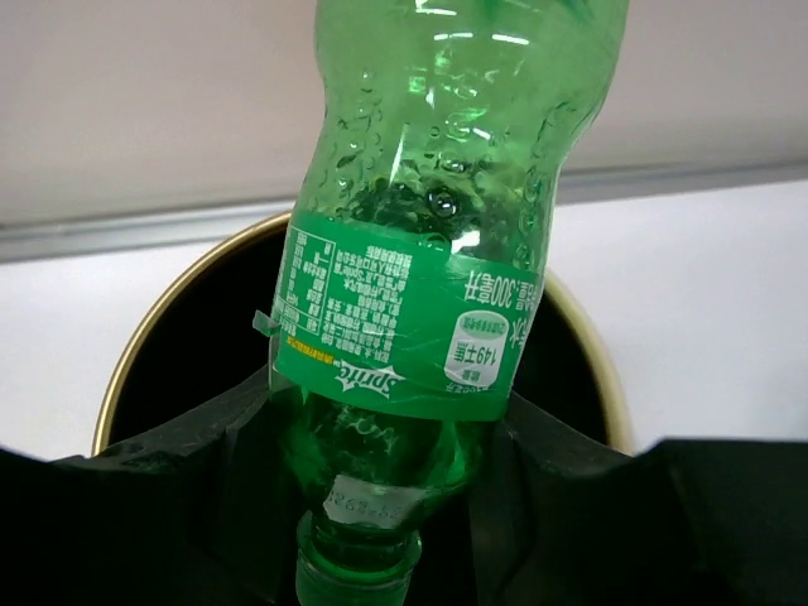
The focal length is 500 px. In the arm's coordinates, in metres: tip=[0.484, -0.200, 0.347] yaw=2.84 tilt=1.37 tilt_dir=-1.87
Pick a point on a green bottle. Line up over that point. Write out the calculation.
Green bottle: pixel (429, 239)
Spot straight below the gripper: (383, 363)
Error right in the image ≈ 0.008 m
Error up in the image ≈ -0.007 m, after correcting for the viewing angle (in raw pixels, the point is above the landing spot)
Image right, in the arm's axes = (cos(yaw), sin(yaw)) = (cos(2.84), sin(2.84)) = (-0.955, 0.297)
Image up, in the arm's axes = (-sin(yaw), cos(yaw)) = (-0.297, -0.955)
Move = error right × image right + error up × image up = 0.008 × (-0.955, 0.297) + (-0.007) × (-0.297, -0.955) = (-0.006, 0.009) m
New position = tip + move = (0.484, -0.200) + (-0.006, 0.009) = (0.478, -0.191) m
Length of the move = √((-0.006)² + 0.009²) = 0.011 m
Lined up already (within 0.02 m)? 0.011 < 0.02, so yes
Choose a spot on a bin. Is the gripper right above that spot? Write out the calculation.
Bin: pixel (133, 378)
Spot straight below the gripper: (383, 363)
Error right in the image ≈ -0.113 m
Error up in the image ≈ 0.017 m, after correcting for the viewing angle (in raw pixels, the point is below the landing spot)
Image right, in the arm's axes = (cos(yaw), sin(yaw)) = (cos(2.84), sin(2.84)) = (-0.955, 0.297)
Image up, in the arm's axes = (-sin(yaw), cos(yaw)) = (-0.297, -0.955)
Move = error right × image right + error up × image up = -0.113 × (-0.955, 0.297) + 0.017 × (-0.297, -0.955) = (0.103, -0.050) m
New position = tip + move = (0.484, -0.200) + (0.103, -0.050) = (0.587, -0.250) m
Length of the move = √(0.103² + (-0.050)²) = 0.114 m
Lined up (within 0.02 m)? 0.114 ≥ 0.02, so no
